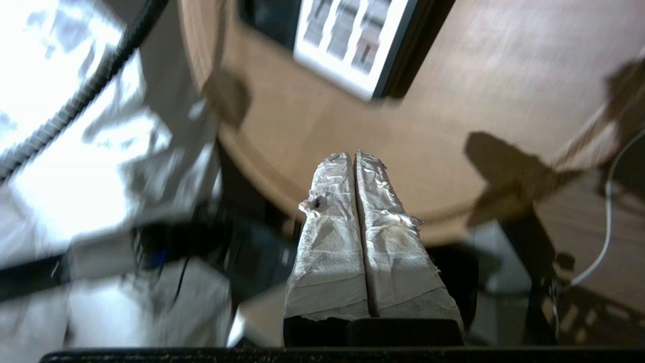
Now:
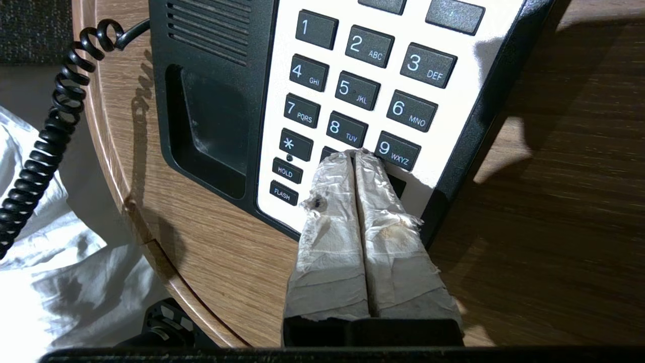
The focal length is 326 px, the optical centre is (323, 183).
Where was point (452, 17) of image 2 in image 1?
out of view
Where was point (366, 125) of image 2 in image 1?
out of view
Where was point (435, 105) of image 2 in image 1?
out of view
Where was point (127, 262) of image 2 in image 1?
[182, 168]
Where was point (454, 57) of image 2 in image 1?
out of view
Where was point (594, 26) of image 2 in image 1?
out of view
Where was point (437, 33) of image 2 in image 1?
out of view
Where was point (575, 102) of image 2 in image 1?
out of view
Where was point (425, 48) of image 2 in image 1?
out of view
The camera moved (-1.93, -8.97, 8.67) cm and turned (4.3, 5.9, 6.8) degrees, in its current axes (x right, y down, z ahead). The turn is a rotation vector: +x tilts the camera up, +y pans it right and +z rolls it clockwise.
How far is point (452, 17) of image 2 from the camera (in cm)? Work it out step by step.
Match in image 1: out of view, so can't triangulate
Estimated depth ~ 9.0 cm
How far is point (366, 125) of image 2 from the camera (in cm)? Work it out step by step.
Match in image 1: out of view, so can't triangulate
Estimated depth ~ 11.4 cm
